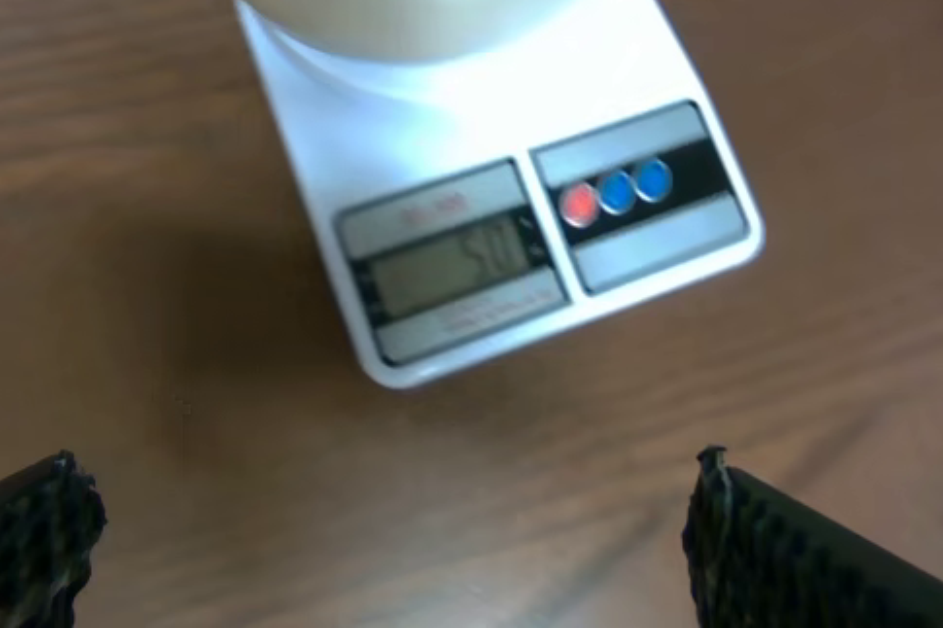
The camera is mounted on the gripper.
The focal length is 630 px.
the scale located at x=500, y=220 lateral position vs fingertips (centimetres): 3.6 right
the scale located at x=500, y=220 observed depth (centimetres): 21.9
